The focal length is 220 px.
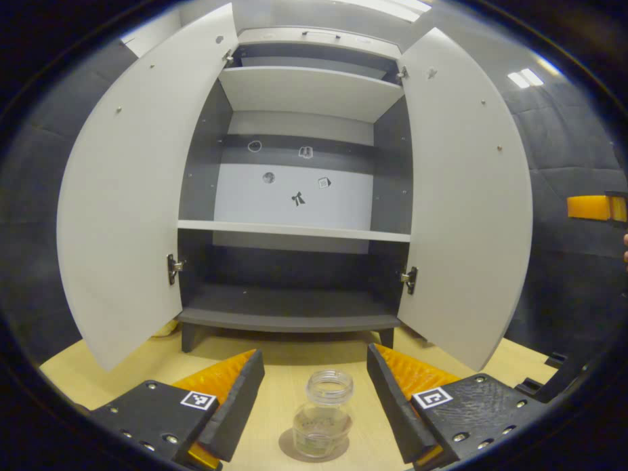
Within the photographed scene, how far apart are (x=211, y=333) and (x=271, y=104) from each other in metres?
0.833

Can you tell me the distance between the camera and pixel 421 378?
0.085 meters

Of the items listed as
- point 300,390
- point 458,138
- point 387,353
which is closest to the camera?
point 387,353

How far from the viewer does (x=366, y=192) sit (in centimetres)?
73.7

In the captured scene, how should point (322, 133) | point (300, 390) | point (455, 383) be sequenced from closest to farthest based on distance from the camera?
point (455, 383) → point (300, 390) → point (322, 133)

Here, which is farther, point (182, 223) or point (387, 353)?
point (182, 223)

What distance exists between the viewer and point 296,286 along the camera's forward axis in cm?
63.0

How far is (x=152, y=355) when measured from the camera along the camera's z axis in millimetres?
326

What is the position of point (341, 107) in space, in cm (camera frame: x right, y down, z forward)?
(9.4, -49.4, 61.2)

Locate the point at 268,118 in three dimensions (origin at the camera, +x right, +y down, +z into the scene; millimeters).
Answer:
(-160, -476, 657)

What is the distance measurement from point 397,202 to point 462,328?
1.315ft

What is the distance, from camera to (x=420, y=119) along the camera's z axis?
39.3 cm

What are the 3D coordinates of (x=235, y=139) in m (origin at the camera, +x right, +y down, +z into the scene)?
(-0.270, -0.380, 0.648)

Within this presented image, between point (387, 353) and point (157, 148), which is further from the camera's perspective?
point (157, 148)

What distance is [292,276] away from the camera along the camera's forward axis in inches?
25.09

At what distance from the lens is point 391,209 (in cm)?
58.4

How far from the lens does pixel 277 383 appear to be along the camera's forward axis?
34.1 centimetres

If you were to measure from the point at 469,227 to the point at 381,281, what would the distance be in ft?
1.073

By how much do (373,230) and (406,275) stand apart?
12.49 inches

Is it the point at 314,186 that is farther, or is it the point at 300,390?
the point at 314,186

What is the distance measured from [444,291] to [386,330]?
21.3cm

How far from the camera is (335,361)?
433 mm

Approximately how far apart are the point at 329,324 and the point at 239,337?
0.272 m
